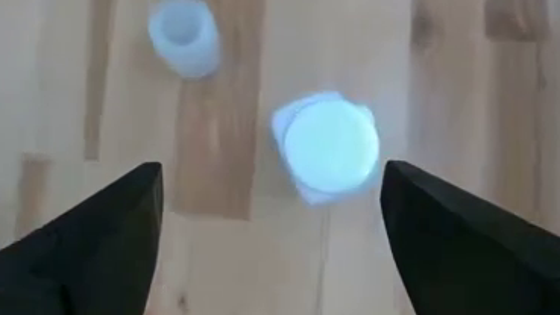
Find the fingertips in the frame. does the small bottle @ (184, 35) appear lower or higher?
Higher
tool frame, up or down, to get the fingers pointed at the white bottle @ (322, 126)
Down
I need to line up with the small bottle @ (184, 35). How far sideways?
Left by 3.2 centimeters
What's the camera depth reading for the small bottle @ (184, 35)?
Around 23.3 centimeters
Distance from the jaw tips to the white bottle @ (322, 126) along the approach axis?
Around 9.0 centimeters
